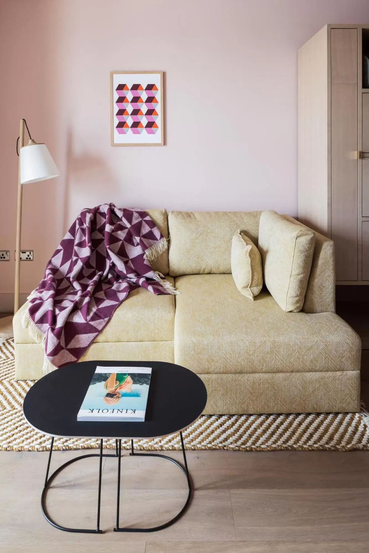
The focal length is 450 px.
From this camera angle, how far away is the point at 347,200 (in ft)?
9.20

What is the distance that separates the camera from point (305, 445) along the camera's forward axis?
1.85 metres

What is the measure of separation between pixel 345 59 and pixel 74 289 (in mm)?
2123

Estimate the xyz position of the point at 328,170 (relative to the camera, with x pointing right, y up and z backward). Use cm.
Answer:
(88, 65, -277)

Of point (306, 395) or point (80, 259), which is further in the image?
point (80, 259)

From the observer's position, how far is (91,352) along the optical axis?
2.26 metres

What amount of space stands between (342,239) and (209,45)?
165cm

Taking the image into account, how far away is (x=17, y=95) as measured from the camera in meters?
3.25

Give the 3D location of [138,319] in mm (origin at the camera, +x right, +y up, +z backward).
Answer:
(-235, -219, -2285)

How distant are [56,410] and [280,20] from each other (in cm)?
302

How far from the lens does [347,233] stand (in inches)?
112

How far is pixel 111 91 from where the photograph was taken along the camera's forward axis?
10.5 feet

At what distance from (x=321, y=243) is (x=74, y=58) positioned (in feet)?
7.32

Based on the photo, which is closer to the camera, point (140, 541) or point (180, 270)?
point (140, 541)

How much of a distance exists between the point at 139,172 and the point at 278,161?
1.02 metres

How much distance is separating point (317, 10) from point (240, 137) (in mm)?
1014

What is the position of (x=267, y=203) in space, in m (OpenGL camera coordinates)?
(0.62, 0.54, -3.36)

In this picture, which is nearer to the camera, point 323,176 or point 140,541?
point 140,541

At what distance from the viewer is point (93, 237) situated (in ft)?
9.38

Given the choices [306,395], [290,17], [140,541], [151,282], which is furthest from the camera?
[290,17]

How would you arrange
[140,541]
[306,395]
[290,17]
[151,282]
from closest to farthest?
1. [140,541]
2. [306,395]
3. [151,282]
4. [290,17]

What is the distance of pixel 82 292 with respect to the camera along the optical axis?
249 cm

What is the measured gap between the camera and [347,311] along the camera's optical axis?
345 centimetres
